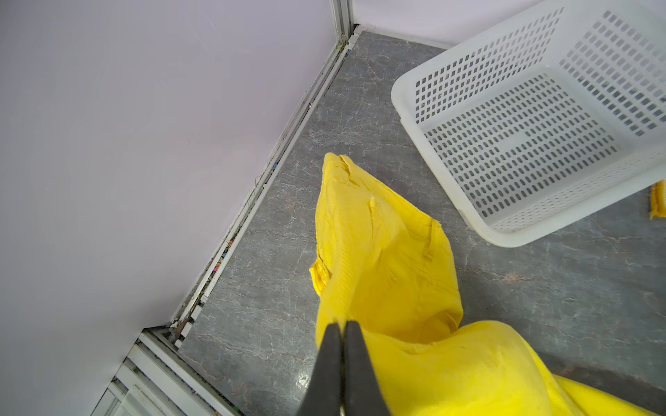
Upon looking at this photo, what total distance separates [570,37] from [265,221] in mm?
581

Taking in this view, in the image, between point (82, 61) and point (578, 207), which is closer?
point (82, 61)

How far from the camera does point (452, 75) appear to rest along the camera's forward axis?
1.236 ft

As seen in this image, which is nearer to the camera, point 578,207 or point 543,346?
point 578,207

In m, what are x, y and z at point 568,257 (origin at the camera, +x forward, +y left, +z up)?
(0.331, -0.331, -0.070)

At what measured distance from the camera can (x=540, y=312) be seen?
317 mm

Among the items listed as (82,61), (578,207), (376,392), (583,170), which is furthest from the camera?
(583,170)

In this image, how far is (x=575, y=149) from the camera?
37.2cm

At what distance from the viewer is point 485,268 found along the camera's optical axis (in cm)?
34.5

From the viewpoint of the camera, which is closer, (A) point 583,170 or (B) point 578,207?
(B) point 578,207

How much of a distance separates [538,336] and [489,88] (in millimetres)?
375

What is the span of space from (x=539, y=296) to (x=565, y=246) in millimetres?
81

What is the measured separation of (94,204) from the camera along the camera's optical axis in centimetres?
28.2

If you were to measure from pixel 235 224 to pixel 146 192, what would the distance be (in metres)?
0.18

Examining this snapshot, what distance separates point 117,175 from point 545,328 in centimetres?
58.4

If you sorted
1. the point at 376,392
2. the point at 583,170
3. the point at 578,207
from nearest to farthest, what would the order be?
1. the point at 376,392
2. the point at 578,207
3. the point at 583,170

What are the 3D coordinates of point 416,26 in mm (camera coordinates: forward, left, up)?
(500, -173, 359)

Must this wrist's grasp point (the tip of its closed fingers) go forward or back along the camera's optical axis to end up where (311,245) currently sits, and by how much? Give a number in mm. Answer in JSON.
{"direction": "forward", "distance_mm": 303}

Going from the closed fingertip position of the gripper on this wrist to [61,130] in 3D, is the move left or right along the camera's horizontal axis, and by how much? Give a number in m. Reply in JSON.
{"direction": "left", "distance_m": 0.277}

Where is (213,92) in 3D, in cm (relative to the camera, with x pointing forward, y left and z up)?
(35.9, 18.7, 16.2)

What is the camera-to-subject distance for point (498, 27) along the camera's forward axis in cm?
34.7

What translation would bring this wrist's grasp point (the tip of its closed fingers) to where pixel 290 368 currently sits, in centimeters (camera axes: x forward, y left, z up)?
(25.4, 6.7, -17.9)

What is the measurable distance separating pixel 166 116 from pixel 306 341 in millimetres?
361

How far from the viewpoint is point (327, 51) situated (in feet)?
1.84

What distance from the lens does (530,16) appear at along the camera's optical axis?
345 millimetres

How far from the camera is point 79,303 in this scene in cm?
30.6

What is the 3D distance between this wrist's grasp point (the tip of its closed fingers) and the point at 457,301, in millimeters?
242
